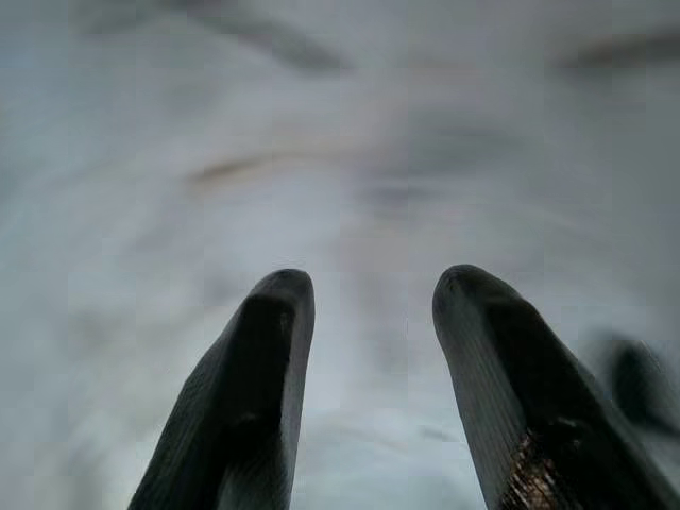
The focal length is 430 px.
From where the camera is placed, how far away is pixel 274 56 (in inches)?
38.13

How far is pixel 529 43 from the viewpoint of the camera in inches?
31.14

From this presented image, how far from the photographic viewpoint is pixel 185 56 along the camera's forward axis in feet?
3.416

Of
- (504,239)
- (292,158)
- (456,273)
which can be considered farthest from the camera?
(292,158)

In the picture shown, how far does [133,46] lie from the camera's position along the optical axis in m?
1.054

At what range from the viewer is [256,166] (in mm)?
944

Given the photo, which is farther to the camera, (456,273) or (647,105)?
(647,105)

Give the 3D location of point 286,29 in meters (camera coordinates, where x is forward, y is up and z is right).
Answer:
(0.966, 0.508, -0.135)

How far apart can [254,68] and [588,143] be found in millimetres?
717

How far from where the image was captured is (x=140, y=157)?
107.9 cm

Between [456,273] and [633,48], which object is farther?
[633,48]

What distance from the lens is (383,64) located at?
0.851 m

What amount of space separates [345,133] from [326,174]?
3.55 inches

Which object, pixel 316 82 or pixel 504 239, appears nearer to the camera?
pixel 504 239

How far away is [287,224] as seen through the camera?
34.84 inches

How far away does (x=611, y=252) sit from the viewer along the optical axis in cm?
76.1

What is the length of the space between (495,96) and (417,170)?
0.195 m

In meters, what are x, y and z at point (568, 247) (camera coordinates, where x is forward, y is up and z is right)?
(0.757, 0.015, 0.388)

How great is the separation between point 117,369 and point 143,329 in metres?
0.125

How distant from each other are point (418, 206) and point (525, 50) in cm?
34.8

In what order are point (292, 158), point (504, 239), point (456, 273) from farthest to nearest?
point (292, 158)
point (504, 239)
point (456, 273)

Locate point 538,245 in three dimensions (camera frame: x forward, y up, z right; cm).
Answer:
(75.5, 1.7, 33.3)

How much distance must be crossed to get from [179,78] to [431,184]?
693 millimetres
